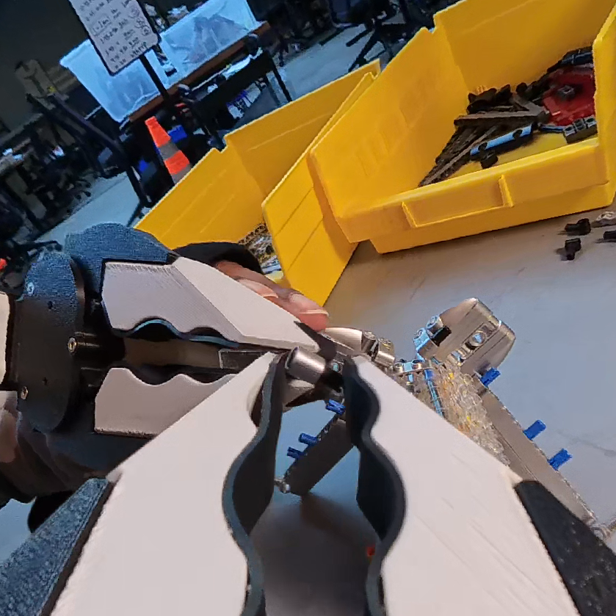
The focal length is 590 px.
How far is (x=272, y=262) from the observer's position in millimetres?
623

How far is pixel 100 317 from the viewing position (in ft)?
0.765

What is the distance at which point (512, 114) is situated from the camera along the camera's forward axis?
1.890 ft

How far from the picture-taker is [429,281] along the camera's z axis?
450 millimetres

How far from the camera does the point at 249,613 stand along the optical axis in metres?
0.067

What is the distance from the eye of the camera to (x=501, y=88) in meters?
0.669

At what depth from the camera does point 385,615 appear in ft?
0.220
